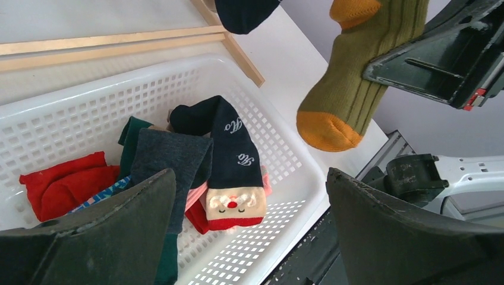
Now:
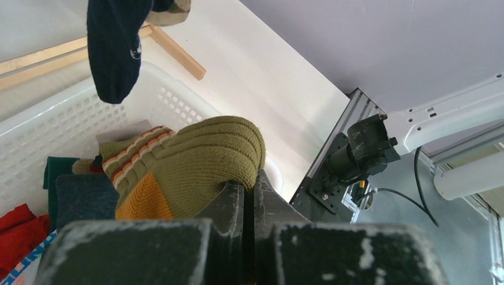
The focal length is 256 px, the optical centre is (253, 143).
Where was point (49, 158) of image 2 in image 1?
[131, 117]
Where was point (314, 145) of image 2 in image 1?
[349, 171]
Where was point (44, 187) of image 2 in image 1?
[119, 142]
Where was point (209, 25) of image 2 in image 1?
[272, 45]
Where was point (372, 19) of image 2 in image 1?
hidden
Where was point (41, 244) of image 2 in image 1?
[110, 188]
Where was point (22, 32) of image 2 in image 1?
[125, 17]
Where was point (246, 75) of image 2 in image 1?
[297, 94]
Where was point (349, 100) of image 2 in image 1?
[388, 139]
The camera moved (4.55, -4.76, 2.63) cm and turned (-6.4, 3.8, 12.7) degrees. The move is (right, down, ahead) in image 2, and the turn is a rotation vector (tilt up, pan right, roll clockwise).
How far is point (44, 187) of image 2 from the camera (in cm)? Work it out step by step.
Same point in image 1: (119, 142)
Lens distortion: small
Without the rotation = (119, 142) rotated by (6.4, -3.8, -12.7) degrees = (97, 146)
Disparity in x = 97 - 44 = 53 px
Pixels from centre = 97 - 253 = -156 px
Depth = (focal length · move right - pixels from centre · move ahead) / disparity = (256 · 4.55 - (-156) · 2.63) / 53 = (1164.8 - (-410.28)) / 53 = 1575.08 / 53 = 29.7 cm
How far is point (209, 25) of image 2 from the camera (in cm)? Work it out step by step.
Same point in image 1: (272, 45)
Lens distortion: small
Without the rotation = (272, 45) rotated by (6.4, -3.8, -12.7) degrees = (229, 11)
Disparity in x = 229 - 209 = 20 px
Pixels from centre = 229 - 253 = -24 px
Depth = (focal length · move right - pixels from centre · move ahead) / disparity = (256 · 4.55 - (-24) · 2.63) / 20 = (1164.8 - (-63.12)) / 20 = 1227.92 / 20 = 61.4 cm
